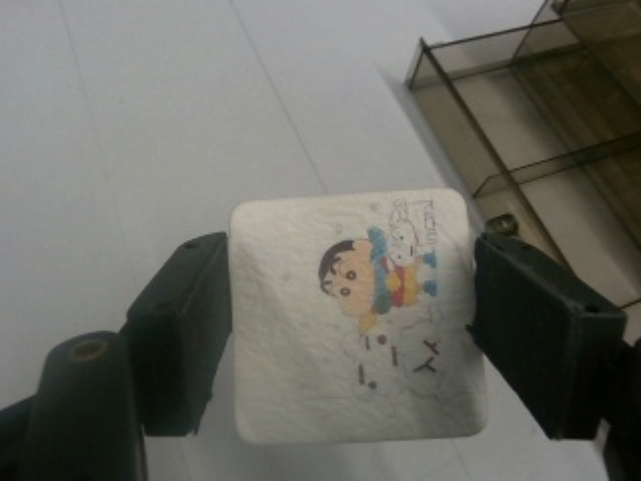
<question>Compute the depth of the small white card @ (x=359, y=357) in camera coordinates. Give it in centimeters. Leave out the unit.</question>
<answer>8</answer>
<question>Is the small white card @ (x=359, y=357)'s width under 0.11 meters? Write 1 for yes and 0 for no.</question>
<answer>1</answer>
